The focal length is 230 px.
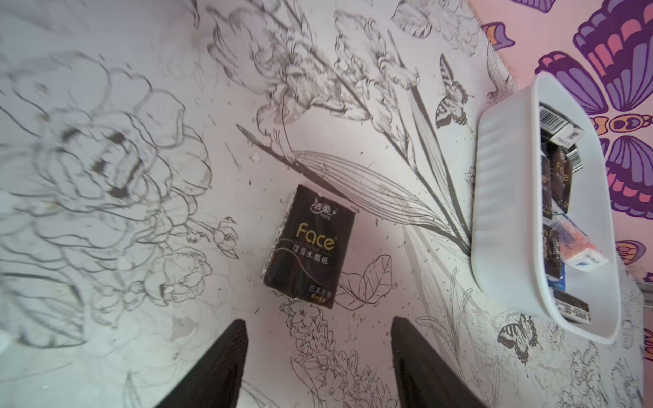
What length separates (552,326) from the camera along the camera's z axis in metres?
0.309

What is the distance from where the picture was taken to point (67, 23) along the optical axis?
121 mm

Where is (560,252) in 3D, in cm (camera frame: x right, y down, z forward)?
(25.2, 4.8, 25.8)

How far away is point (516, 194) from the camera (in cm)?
22.0

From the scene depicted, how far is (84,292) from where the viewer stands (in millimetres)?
111

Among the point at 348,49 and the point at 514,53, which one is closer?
the point at 348,49

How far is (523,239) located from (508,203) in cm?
3.6

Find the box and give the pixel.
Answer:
(503, 212)

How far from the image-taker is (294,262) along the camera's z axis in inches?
5.44

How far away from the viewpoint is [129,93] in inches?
5.15

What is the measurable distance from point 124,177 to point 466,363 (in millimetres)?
309

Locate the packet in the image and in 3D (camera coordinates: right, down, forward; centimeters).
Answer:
[308, 247], at (-1.2, 2.5, 14.4)

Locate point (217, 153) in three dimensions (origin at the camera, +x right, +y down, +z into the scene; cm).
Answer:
(-7.1, -3.1, 15.0)

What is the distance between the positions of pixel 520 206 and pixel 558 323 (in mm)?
89

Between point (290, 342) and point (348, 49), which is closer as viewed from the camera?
point (290, 342)

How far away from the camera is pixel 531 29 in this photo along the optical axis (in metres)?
0.341

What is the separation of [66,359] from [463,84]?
1.362 ft

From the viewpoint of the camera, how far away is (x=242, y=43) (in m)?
0.168
